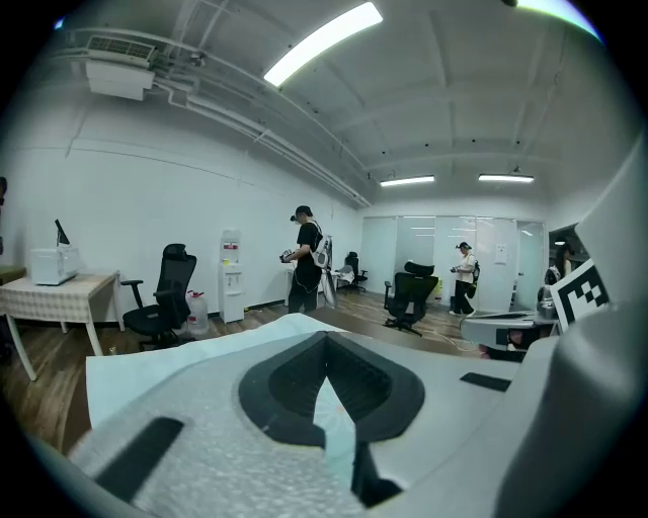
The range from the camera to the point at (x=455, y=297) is 111.6in.
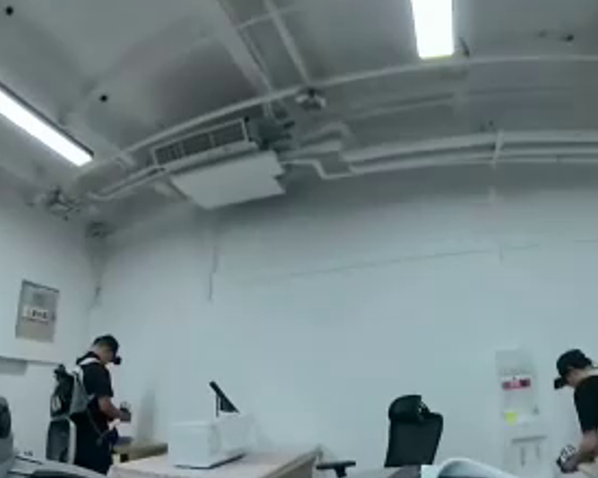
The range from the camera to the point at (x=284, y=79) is 110.0in.
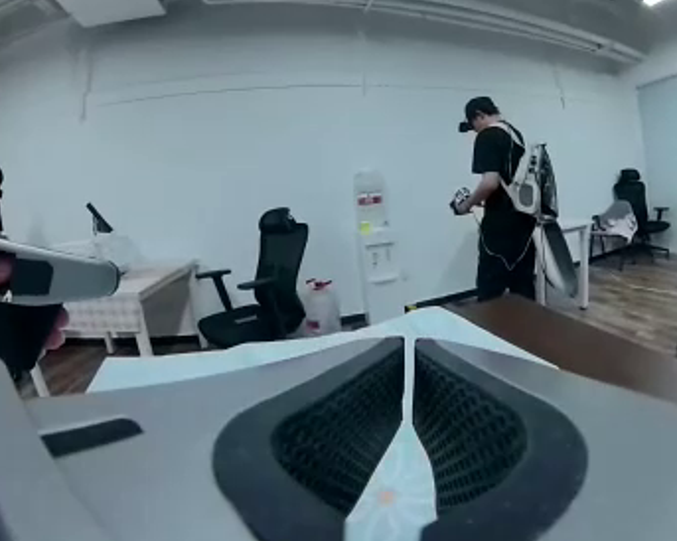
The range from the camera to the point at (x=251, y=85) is 85.5in.
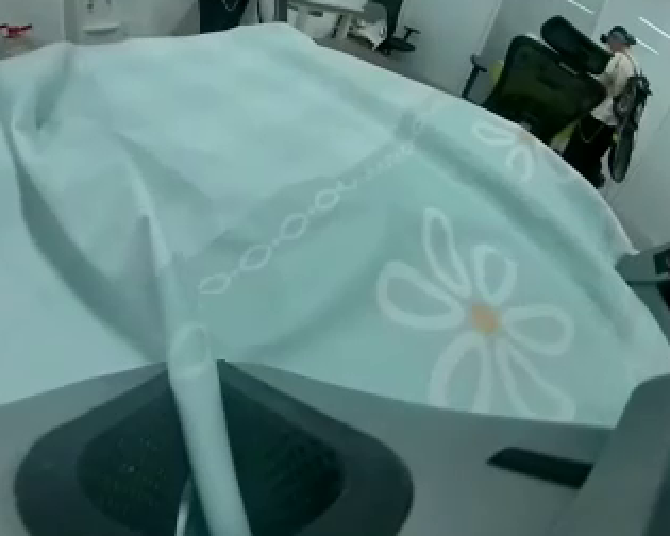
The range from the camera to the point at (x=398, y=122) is 12.8in.
